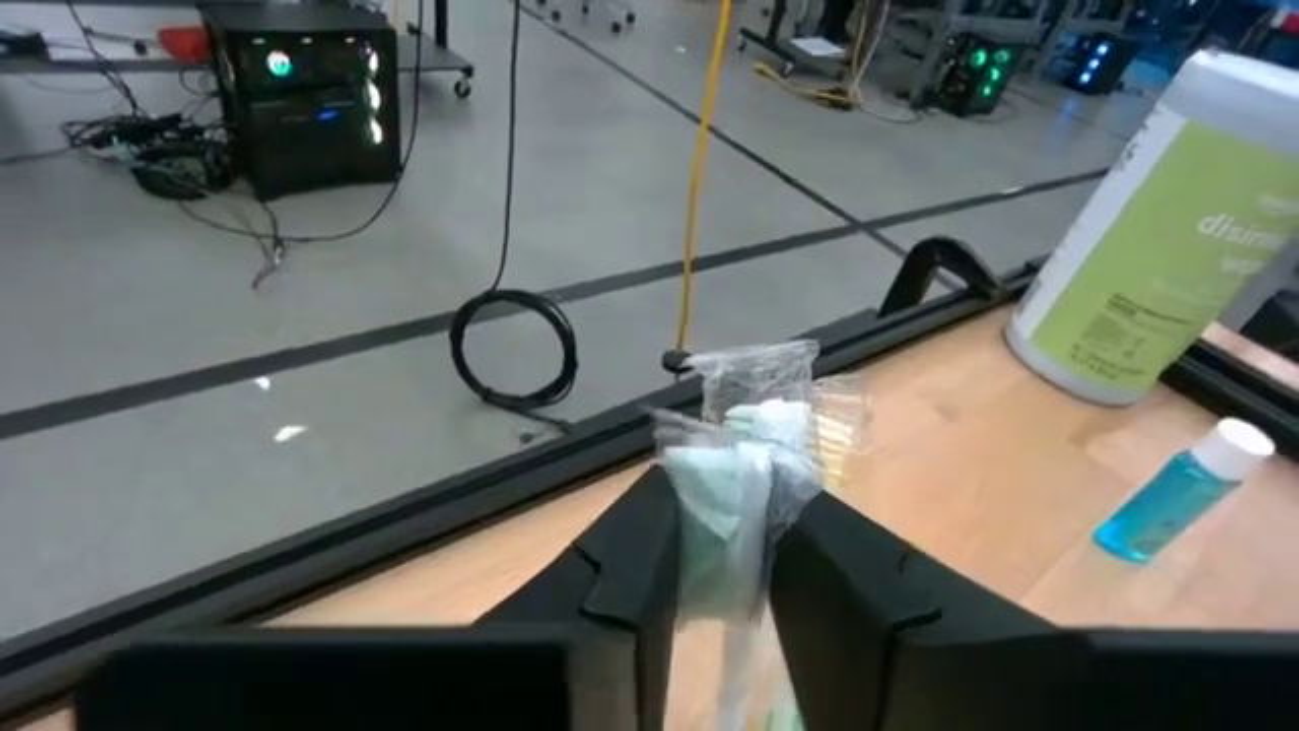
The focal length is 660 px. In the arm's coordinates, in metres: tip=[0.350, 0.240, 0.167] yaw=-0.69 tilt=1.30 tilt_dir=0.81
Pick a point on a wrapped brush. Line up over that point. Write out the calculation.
Wrapped brush: at (735, 478)
Going straight down, the gripper lands at: (715, 486)
Offset right in the image ~ -0.002 m
Offset up in the image ~ -0.009 m
Image right, in the arm's axes = (cos(yaw), sin(yaw)) = (cos(-0.69), sin(-0.69)) = (0.771, -0.637)
Image up, in the arm's axes = (-sin(yaw), cos(yaw)) = (0.637, 0.771)
Move = offset right * image right + offset up * image up = -0.002 * (0.771, -0.637) + (-0.009) * (0.637, 0.771) = (-0.007, -0.006) m
Target = tip + move = (0.350, 0.240) + (-0.007, -0.006) = (0.343, 0.234) m
Distance to move = sqrt((-0.007)**2 + (-0.006)**2) = 0.009 m
Lined up before moving (within 0.02 m)? 0.009 < 0.02, so yes
